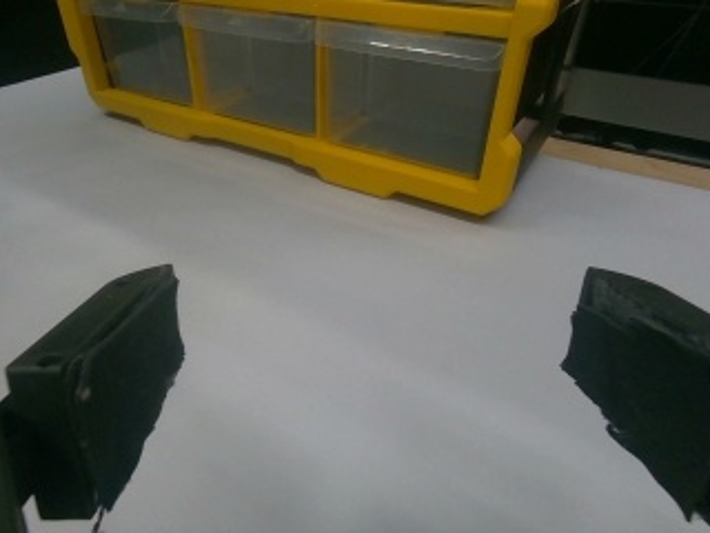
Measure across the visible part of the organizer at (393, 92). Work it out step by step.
True size ~ 38.5 cm
Opposite edges: (103, 106), (555, 106)
Apparent size = 555 - 103 = 452 px
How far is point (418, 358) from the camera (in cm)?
21.3
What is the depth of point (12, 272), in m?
0.264
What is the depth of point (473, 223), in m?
0.305
